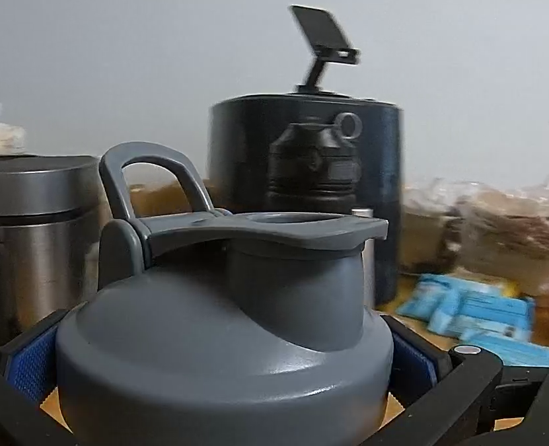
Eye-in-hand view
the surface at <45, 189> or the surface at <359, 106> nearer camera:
surface at <45, 189>
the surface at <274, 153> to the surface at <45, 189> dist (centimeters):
23
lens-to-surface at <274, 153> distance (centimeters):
41
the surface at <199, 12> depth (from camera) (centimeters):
95
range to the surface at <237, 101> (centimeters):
62
